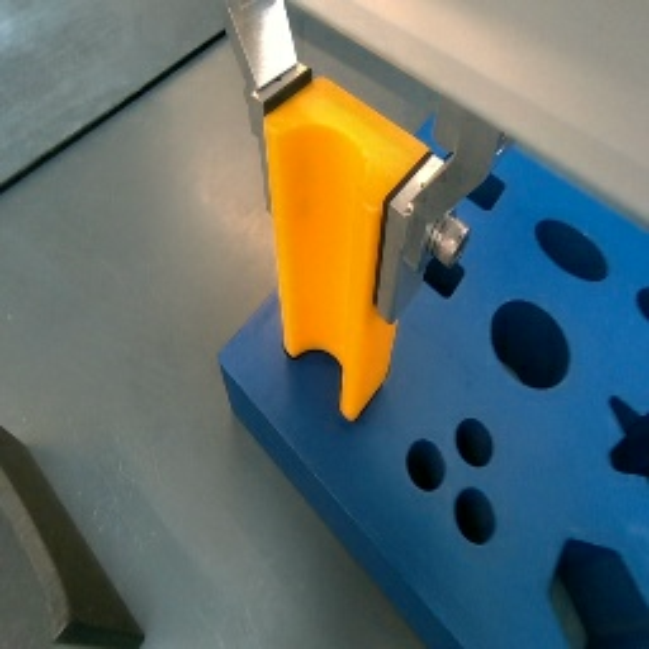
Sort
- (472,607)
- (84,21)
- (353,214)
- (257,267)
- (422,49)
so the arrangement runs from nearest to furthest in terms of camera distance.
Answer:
1. (422,49)
2. (353,214)
3. (472,607)
4. (257,267)
5. (84,21)

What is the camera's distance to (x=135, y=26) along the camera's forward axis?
14.75 inches

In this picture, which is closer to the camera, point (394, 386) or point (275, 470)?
point (394, 386)

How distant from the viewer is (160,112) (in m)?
0.37

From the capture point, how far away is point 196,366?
0.26 metres

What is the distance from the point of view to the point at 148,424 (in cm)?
24.2

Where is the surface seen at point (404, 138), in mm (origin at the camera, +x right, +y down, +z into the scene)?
(27, -44, 123)

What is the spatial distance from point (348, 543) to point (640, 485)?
0.451ft

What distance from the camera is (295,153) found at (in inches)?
5.22

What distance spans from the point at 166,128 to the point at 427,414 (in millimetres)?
306

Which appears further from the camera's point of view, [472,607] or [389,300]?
[472,607]

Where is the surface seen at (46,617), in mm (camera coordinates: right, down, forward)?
(-136, 111, 198)

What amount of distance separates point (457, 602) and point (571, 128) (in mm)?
147

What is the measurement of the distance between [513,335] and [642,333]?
2.53 inches

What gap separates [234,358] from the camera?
206 millimetres

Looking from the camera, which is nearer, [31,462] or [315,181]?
[315,181]

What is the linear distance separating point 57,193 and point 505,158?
351 mm

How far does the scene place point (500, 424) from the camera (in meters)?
0.19

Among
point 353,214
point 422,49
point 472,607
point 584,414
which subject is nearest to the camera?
point 422,49

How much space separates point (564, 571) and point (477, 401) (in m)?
0.08

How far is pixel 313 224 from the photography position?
0.498 feet

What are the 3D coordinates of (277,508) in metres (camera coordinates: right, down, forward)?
(-0.022, 0.078, 0.223)

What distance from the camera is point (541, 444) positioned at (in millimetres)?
189
